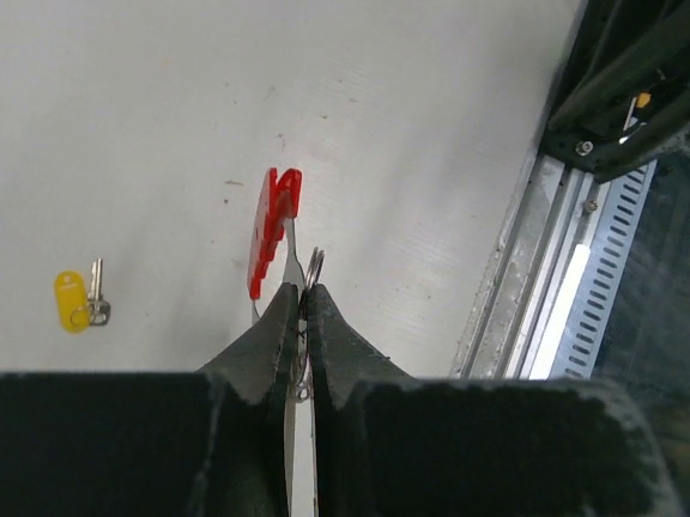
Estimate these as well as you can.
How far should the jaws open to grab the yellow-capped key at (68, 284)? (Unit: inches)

roughly 0.9 inches

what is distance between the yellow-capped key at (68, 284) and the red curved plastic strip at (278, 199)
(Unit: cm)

Approximately 25.2 centimeters.

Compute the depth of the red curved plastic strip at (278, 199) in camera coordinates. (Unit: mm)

Estimated at 192 millimeters.

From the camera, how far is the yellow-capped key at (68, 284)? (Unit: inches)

14.4 inches from the camera.

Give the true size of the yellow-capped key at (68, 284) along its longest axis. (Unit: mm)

Maybe 48 millimeters.

